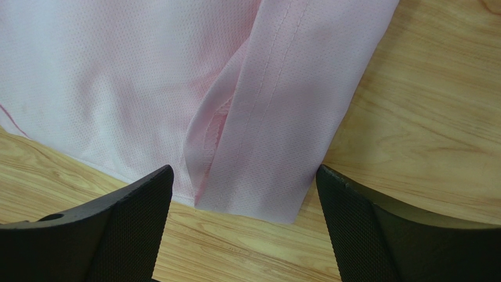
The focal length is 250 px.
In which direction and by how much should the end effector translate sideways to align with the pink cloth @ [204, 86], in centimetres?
2.4 cm left

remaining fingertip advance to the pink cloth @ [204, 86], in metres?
About 0.033 m

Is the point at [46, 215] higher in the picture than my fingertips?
No

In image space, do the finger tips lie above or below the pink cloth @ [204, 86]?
Below

